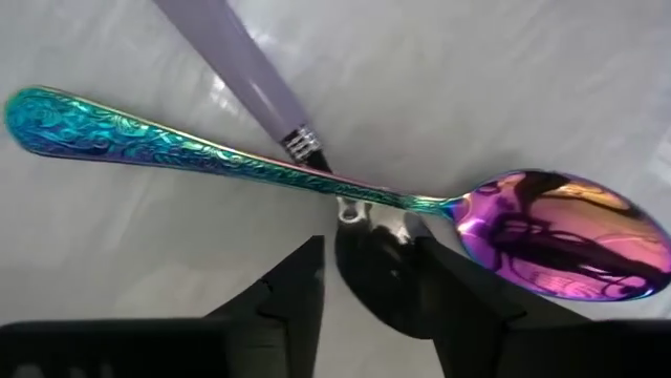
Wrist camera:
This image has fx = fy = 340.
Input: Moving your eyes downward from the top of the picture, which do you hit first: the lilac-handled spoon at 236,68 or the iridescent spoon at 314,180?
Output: the lilac-handled spoon
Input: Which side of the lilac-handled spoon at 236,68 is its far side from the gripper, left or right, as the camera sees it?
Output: left
